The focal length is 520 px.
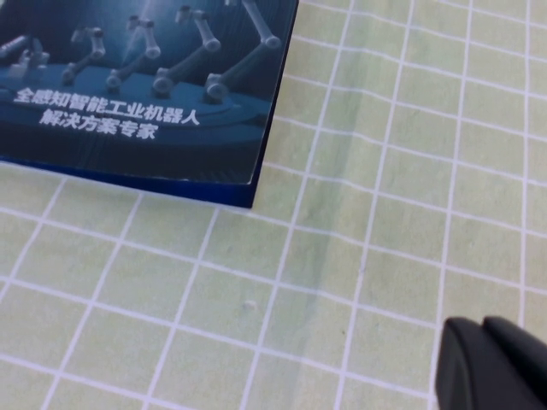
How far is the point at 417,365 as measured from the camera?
285 mm

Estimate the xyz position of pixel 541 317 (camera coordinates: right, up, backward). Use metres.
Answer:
(0.158, -0.059, -0.306)

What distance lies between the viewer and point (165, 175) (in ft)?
1.035

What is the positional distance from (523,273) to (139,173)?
24.1 cm

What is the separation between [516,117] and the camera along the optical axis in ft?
1.241

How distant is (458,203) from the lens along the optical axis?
338 mm

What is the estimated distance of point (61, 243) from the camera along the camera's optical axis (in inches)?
11.75

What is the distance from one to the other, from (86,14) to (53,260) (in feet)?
0.619

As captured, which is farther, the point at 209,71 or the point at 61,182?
the point at 209,71

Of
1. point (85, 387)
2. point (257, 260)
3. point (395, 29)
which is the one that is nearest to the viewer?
point (85, 387)

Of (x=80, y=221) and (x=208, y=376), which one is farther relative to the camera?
(x=80, y=221)

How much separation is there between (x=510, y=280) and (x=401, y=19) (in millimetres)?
225

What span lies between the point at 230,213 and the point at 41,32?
0.622 ft

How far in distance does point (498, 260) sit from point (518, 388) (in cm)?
25.6

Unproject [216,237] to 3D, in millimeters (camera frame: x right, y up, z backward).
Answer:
(-33, -13, -310)

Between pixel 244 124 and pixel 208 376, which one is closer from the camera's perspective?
pixel 208 376

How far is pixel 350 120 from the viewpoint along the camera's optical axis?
1.192 ft

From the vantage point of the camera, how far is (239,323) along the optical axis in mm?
286

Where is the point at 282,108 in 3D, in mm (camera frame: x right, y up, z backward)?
(8, 75, -362)

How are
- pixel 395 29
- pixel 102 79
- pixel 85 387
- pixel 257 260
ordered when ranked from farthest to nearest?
pixel 395 29 > pixel 102 79 > pixel 257 260 > pixel 85 387

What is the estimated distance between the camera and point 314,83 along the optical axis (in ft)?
1.235

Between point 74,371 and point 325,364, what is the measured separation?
0.426 ft

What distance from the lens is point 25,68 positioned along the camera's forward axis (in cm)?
34.6
